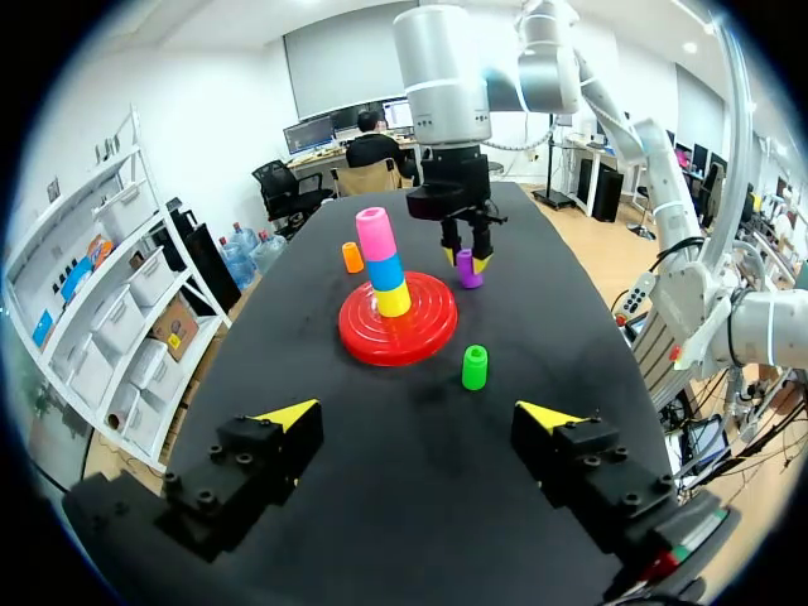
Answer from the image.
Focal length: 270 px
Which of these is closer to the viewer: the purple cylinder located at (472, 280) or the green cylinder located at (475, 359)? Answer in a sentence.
When the purple cylinder located at (472, 280) and the green cylinder located at (475, 359) are compared by distance to the camera, the closer is the green cylinder.

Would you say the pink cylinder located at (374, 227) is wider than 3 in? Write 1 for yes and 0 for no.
0

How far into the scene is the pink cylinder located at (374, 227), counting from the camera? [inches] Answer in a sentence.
The distance from the camera to the pink cylinder located at (374, 227) is 11.0 in.

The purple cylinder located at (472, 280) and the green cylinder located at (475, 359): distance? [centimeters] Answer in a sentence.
Taking depth into account, the purple cylinder located at (472, 280) and the green cylinder located at (475, 359) are 18.1 cm apart.

